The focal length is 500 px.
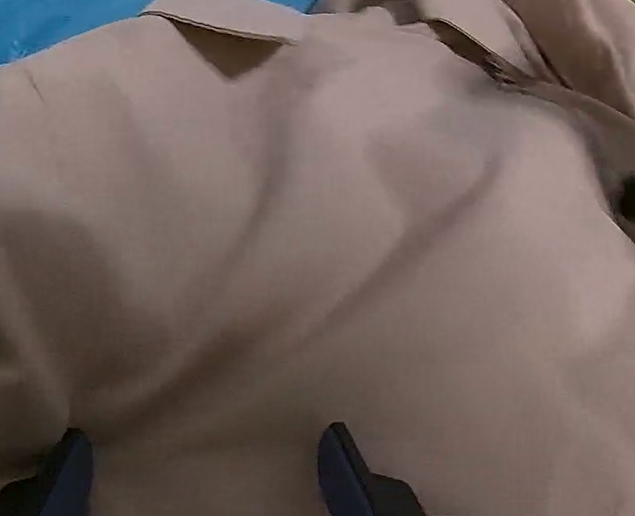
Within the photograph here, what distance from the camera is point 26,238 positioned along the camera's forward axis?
97 mm

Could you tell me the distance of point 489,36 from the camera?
25.5 cm

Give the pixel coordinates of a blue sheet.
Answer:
(6, 24)

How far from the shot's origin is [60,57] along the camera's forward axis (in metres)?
0.132

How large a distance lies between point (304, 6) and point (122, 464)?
0.305 meters

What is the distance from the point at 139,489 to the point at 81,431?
0.019 metres

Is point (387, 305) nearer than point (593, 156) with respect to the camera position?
Yes

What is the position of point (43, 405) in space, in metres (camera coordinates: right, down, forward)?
(-0.059, 0.032, 0.092)

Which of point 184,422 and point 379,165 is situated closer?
point 184,422

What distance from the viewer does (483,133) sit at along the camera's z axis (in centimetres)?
19.0

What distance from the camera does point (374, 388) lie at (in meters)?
0.121

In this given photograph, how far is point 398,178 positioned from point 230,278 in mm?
68

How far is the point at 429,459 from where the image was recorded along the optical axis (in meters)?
0.114

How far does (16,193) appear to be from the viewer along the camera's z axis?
9.9cm

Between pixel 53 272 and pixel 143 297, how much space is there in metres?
0.023

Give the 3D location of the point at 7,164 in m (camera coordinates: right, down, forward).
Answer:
(-0.074, -0.025, 0.103)

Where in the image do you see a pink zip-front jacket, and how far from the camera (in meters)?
[280, 258], 0.135 meters

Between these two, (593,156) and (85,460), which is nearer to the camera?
(85,460)

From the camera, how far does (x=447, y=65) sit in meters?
0.232
